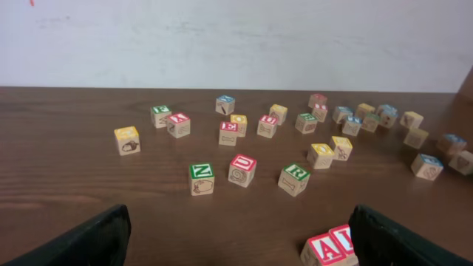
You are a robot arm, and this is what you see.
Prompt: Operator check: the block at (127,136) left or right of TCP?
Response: Aligning the TCP with the block at (127,136) requires a shift to the left.

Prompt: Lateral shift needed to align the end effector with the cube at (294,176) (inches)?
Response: Laterally, the cube at (294,176) lies away from the gripper tips by 3.0 in right.

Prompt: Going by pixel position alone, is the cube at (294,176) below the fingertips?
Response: No.

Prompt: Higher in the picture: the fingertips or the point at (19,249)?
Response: The fingertips are higher in the picture.

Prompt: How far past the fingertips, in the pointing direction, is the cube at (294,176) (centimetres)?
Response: The approach depth from the fingertips to the cube at (294,176) is about 19.5 cm.

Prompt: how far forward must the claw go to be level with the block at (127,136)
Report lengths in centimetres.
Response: The approach-axis offset between the TCP and the block at (127,136) is 24.6 cm.

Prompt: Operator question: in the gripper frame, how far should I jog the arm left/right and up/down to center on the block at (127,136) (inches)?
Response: Aligning the claw with the block at (127,136) in the gripper's frame takes 6.5 in left and 3.5 in down.

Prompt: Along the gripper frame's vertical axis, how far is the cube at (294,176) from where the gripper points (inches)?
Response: The up/down move of the end effector in its own frame that lines it up with the cube at (294,176) is 4.8 in down.

